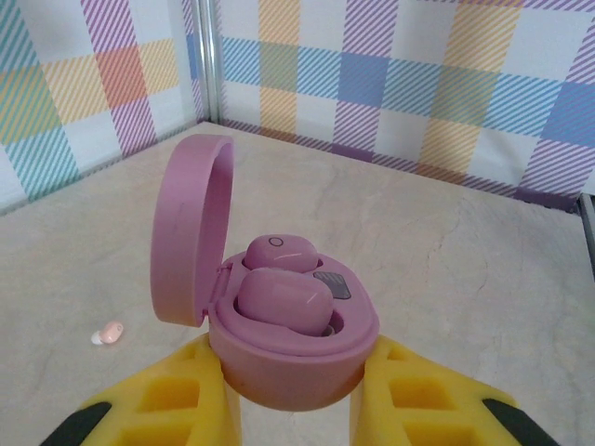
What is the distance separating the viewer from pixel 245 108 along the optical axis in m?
0.816

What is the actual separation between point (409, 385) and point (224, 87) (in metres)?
0.837

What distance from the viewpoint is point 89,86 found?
0.572 meters

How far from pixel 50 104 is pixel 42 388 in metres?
0.414

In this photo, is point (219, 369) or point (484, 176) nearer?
point (219, 369)

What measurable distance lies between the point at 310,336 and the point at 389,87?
2.177ft

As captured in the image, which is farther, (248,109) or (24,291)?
(248,109)

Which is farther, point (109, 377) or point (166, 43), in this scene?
point (166, 43)

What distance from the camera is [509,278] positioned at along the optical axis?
0.423 metres

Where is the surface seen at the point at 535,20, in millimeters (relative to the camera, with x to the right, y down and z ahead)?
(348, -290, 516)

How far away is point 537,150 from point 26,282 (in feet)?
2.435

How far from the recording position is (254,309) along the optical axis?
75 mm

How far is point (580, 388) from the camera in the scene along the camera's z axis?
312 millimetres

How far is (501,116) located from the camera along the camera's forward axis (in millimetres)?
593

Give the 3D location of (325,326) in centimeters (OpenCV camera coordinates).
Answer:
(0.7, 2.2, 7.7)

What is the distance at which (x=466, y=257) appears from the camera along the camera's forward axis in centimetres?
45.1

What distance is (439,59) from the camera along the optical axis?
59.5 cm

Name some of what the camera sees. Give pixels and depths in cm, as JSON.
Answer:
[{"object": "loose earbud", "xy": [112, 332], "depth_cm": 33.1}, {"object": "bench", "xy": [446, 261], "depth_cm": 44.3}, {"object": "open charging case", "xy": [293, 359], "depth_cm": 6.7}]
